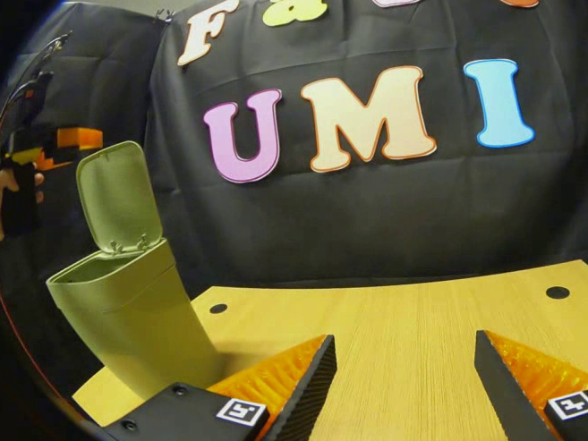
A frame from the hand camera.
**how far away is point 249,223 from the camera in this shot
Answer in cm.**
95.6 cm

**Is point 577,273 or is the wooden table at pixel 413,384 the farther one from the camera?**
Point 577,273

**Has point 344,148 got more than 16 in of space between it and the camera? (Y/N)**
Y

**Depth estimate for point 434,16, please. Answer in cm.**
63.0 cm

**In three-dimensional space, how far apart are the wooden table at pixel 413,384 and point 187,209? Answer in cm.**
96.3 cm

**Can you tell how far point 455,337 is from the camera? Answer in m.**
0.423 m

